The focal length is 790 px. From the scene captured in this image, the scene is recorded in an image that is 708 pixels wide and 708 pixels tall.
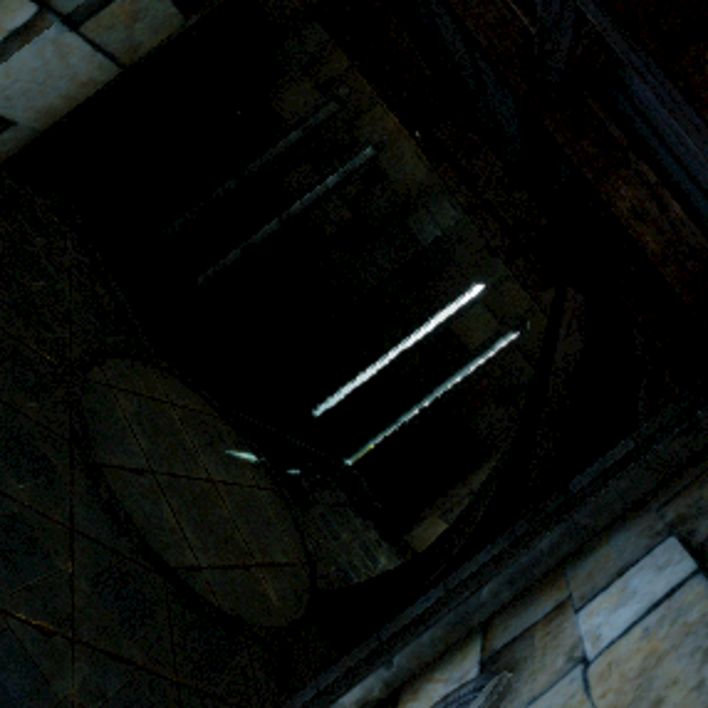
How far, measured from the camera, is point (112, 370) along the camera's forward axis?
849cm

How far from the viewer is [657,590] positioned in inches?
95.1

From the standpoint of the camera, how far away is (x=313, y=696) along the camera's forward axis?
3.81m

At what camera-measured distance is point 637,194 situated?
345 cm

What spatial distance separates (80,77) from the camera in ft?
13.6

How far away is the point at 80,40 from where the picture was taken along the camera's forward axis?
3873 millimetres

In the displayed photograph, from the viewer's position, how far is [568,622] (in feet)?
9.01

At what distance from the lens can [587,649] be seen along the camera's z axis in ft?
7.97

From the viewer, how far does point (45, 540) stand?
19.6 feet
